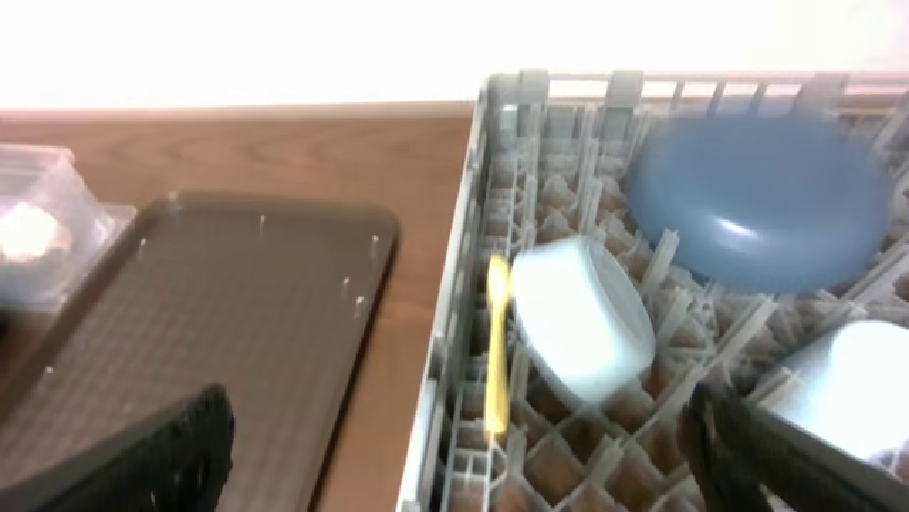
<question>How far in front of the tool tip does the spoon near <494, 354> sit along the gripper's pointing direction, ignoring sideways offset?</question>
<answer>Approximately 8.8 inches</answer>
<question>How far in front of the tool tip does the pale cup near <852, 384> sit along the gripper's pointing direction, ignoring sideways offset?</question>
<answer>Approximately 5.1 inches</answer>
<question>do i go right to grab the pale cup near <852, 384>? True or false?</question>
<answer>True</answer>
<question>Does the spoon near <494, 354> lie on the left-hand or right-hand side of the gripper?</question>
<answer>Right</answer>
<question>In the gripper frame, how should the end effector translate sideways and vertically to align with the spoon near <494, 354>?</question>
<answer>1.3 inches to the right / 5.9 inches down</answer>
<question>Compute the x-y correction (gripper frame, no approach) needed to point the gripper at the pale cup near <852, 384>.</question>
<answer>8.7 inches to the right / 3.9 inches down</answer>
